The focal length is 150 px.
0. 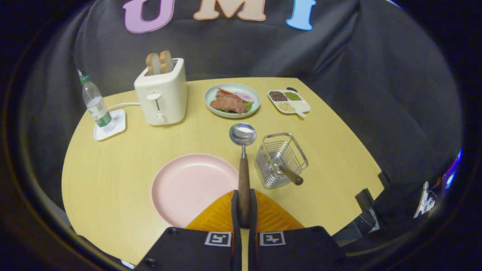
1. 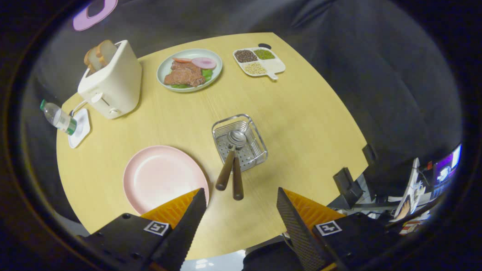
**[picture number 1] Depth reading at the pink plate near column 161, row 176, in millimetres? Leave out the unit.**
291

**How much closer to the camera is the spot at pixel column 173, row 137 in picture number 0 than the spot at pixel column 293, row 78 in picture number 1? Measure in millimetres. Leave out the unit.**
76

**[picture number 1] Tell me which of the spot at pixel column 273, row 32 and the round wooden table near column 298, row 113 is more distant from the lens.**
spot at pixel column 273, row 32

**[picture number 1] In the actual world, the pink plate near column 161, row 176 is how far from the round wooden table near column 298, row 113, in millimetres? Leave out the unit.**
410

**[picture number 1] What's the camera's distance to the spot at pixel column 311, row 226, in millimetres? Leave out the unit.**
71

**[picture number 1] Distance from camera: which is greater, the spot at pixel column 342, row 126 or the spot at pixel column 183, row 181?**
spot at pixel column 342, row 126

